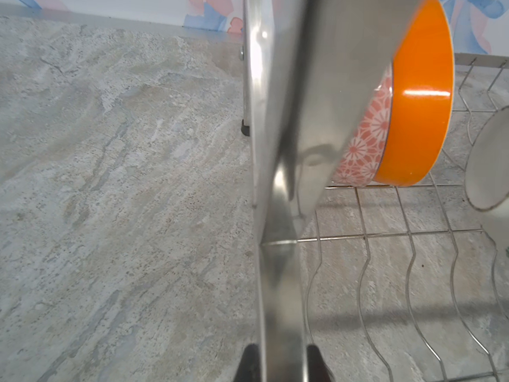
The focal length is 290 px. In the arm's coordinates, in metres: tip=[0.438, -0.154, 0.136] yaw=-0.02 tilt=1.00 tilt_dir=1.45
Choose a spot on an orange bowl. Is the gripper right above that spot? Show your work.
Orange bowl: at (418, 108)
Where the gripper would land: (286, 362)
Error right in the image ≈ 0.065 m
Error up in the image ≈ 0.103 m
Image right, in the arm's axes = (cos(yaw), sin(yaw)) = (cos(-0.02), sin(-0.02)) = (1.000, -0.020)
Image up, in the arm's axes = (-sin(yaw), cos(yaw)) = (0.020, 1.000)
Move = error right * image right + error up * image up = 0.065 * (1.000, -0.020) + 0.103 * (0.020, 1.000) = (0.067, 0.102) m
Goal = tip + move = (0.438, -0.154) + (0.067, 0.102) = (0.505, -0.052) m
Distance to move = sqrt(0.067^2 + 0.102^2) = 0.122 m
Lined up (within 0.02 m)? 0.122 >= 0.02, so no
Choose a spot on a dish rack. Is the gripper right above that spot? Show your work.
Dish rack: at (280, 278)
Where the gripper would land: (286, 362)
Error right in the image ≈ -0.006 m
Error up in the image ≈ 0.018 m
Image right, in the arm's axes = (cos(yaw), sin(yaw)) = (cos(-0.02), sin(-0.02)) = (1.000, -0.020)
Image up, in the arm's axes = (-sin(yaw), cos(yaw)) = (0.020, 1.000)
Move = error right * image right + error up * image up = -0.006 * (1.000, -0.020) + 0.018 * (0.020, 1.000) = (-0.006, 0.018) m
Goal = tip + move = (0.438, -0.154) + (-0.006, 0.018) = (0.432, -0.136) m
Distance to move = sqrt((-0.006)^2 + 0.018^2) = 0.019 m
Lined up (within 0.02 m)? 0.019 < 0.02, so yes
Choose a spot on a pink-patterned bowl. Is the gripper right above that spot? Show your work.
Pink-patterned bowl: at (367, 139)
Where the gripper would land: (286, 362)
Error right in the image ≈ 0.043 m
Error up in the image ≈ 0.094 m
Image right, in the arm's axes = (cos(yaw), sin(yaw)) = (cos(-0.02), sin(-0.02)) = (1.000, -0.020)
Image up, in the arm's axes = (-sin(yaw), cos(yaw)) = (0.020, 1.000)
Move = error right * image right + error up * image up = 0.043 * (1.000, -0.020) + 0.094 * (0.020, 1.000) = (0.045, 0.093) m
Goal = tip + move = (0.438, -0.154) + (0.045, 0.093) = (0.483, -0.061) m
Distance to move = sqrt(0.045^2 + 0.093^2) = 0.103 m
Lined up (within 0.02 m)? 0.103 >= 0.02, so no
